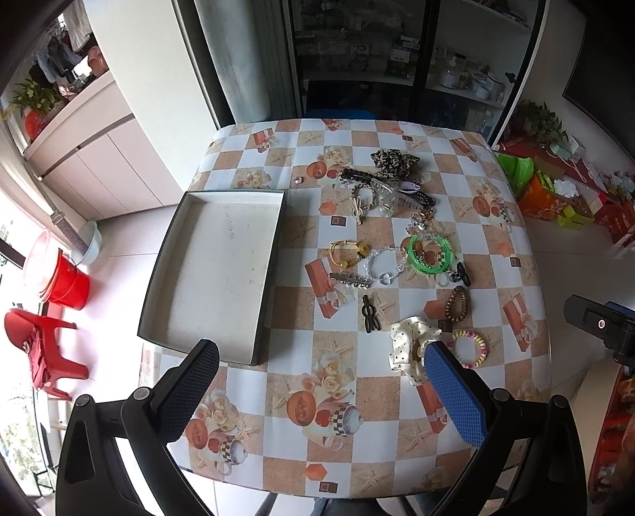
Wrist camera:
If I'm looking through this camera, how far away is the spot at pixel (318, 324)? 352 millimetres
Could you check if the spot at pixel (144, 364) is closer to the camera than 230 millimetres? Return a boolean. false
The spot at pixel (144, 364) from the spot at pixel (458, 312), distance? 541 millimetres
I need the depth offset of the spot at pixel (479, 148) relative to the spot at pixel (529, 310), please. 172 millimetres
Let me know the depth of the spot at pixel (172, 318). 354 millimetres
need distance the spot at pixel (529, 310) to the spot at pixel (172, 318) 630 millimetres
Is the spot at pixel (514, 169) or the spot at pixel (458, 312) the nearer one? the spot at pixel (458, 312)
